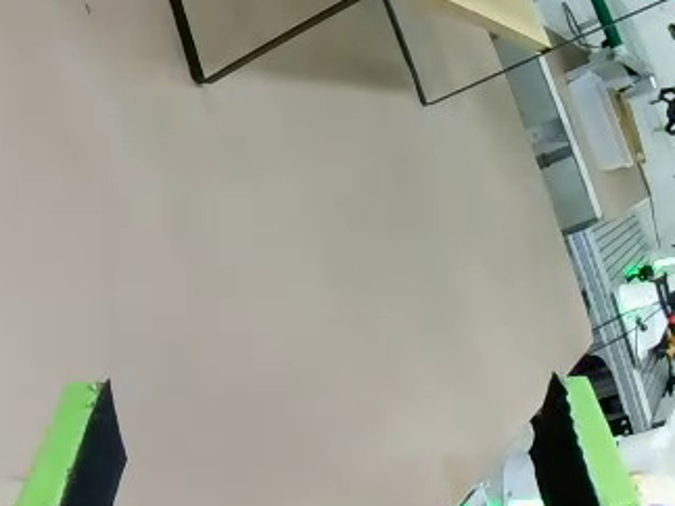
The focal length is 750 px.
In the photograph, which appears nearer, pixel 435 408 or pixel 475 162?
pixel 435 408

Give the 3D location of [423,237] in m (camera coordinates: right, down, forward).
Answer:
(0.092, -0.016, 0.804)

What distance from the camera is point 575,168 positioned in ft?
7.188

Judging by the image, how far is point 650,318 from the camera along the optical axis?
2.735 metres

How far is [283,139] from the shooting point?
2.074 feet

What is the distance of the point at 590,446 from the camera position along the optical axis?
119 mm

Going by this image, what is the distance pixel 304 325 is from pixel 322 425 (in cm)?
7.7

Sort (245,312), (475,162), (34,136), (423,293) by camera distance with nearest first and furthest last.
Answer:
1. (34,136)
2. (245,312)
3. (423,293)
4. (475,162)

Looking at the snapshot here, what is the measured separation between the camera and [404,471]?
0.613 m

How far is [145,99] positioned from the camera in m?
0.497

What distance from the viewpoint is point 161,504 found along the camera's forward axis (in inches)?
15.40

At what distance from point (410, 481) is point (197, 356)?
0.827ft

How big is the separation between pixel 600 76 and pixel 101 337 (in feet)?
8.412

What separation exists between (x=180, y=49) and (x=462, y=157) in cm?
53.0

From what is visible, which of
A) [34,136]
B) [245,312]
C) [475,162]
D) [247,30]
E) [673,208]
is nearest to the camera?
[34,136]

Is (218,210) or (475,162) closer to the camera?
(218,210)

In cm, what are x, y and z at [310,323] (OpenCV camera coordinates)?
(-2.0, 5.4, 57.2)

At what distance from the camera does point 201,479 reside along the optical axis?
42.3cm

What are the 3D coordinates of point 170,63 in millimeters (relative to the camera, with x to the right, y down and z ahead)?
(-123, -139, 535)

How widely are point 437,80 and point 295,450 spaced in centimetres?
65.3

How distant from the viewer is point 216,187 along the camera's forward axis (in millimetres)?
532

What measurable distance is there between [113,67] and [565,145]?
6.254 feet
